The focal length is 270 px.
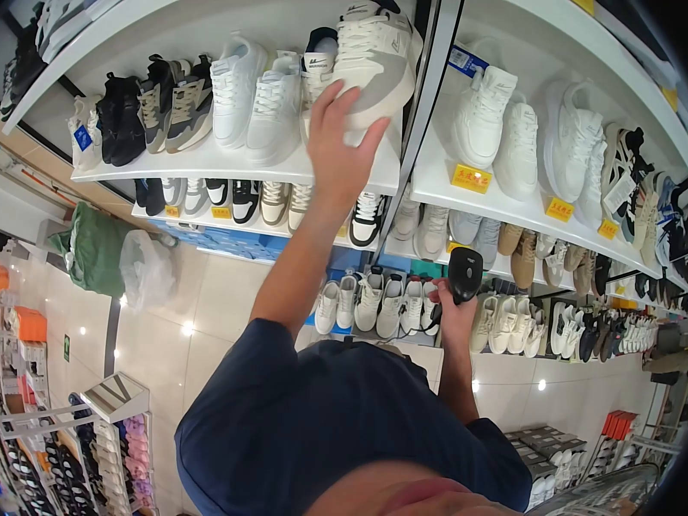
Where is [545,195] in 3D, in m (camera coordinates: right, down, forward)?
(0.443, -0.138, 0.440)

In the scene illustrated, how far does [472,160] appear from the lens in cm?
41.5

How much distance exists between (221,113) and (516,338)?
1.329 m

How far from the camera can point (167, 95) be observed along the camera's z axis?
426 mm

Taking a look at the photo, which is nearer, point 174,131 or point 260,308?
point 260,308

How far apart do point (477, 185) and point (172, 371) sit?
208.3 cm

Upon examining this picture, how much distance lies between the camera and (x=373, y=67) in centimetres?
25.1

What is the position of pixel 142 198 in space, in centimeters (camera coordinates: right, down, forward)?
(-84.9, -26.3, 86.4)

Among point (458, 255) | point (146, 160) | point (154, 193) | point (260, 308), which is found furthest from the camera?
point (154, 193)

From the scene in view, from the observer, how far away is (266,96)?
1.349 feet

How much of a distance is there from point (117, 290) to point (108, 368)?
3.414 ft

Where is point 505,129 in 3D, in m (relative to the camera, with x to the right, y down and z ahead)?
(0.336, -0.263, 0.420)

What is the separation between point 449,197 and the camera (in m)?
0.460

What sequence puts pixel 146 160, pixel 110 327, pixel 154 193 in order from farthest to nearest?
pixel 110 327 > pixel 154 193 > pixel 146 160

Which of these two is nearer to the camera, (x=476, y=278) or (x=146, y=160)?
(x=476, y=278)

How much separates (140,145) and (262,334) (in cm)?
57.0

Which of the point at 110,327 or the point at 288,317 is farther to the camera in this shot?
the point at 110,327

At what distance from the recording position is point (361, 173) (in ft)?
0.975

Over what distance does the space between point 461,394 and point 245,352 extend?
1.253ft

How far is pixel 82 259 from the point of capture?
93.4 cm

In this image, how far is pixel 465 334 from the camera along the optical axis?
415 mm

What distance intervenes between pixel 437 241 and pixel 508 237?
0.913 ft

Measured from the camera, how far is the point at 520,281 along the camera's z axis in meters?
0.796
